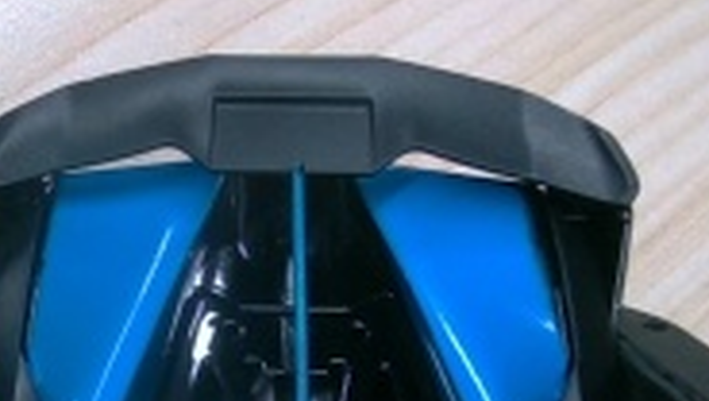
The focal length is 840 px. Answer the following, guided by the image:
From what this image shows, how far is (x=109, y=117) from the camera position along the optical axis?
0.08m

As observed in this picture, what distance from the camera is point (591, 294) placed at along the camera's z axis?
3.25 inches

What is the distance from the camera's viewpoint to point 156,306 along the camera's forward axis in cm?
7.4

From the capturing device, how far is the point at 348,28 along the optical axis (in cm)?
14.6

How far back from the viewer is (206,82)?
0.270 ft

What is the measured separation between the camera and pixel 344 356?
77mm

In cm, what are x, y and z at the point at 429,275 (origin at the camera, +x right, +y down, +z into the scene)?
(0.7, 0.7, 7.9)

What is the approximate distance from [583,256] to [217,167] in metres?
0.04

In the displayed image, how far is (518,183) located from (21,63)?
8.2 centimetres

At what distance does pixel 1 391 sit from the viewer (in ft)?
0.23

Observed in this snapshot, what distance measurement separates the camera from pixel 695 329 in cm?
13.1

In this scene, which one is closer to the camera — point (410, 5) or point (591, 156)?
point (591, 156)

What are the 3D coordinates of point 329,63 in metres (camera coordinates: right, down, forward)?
(-0.003, -0.013, 0.085)

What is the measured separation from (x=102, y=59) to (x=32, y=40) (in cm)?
1.2

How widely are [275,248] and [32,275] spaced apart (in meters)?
0.02

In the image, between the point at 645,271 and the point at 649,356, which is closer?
the point at 649,356

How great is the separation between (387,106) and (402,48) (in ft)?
0.21

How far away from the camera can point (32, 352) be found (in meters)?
0.07

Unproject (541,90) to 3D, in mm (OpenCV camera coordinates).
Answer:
(29, -17, 148)

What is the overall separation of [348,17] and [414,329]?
3.22 inches
